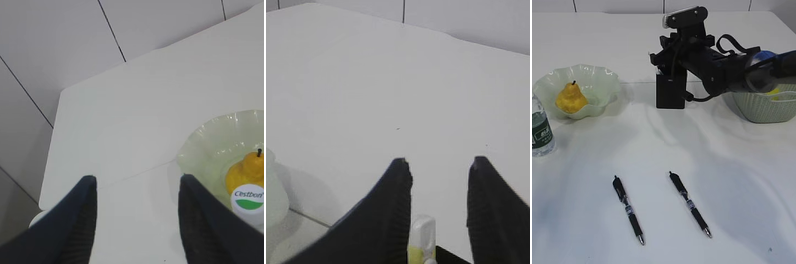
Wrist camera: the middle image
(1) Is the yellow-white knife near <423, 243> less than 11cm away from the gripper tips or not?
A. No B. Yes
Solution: B
